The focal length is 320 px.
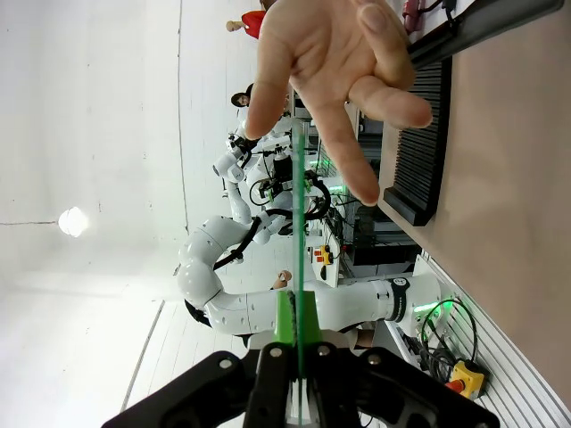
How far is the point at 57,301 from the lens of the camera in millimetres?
3693

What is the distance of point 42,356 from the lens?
277.2 cm

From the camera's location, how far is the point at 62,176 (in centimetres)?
466.9

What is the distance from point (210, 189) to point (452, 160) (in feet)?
16.575

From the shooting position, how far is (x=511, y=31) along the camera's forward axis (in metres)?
0.327

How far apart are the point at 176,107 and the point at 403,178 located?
4765 millimetres

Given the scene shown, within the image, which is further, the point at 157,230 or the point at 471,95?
the point at 157,230

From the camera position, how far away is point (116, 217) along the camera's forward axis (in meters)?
5.142

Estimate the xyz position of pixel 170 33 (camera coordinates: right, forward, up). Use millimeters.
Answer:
(-1811, 4185, 2935)

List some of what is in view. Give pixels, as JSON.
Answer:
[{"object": "PCB", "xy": [297, 223]}]

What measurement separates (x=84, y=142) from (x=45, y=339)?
322.4cm

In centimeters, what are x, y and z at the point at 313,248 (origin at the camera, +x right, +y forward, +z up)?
(20.1, 242.3, -20.3)

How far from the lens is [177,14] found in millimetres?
4077

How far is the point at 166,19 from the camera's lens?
13.355ft

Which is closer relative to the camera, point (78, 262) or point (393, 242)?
point (393, 242)

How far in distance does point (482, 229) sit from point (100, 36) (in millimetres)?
5674

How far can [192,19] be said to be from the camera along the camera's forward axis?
4.149 meters

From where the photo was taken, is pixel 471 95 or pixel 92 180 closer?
pixel 471 95
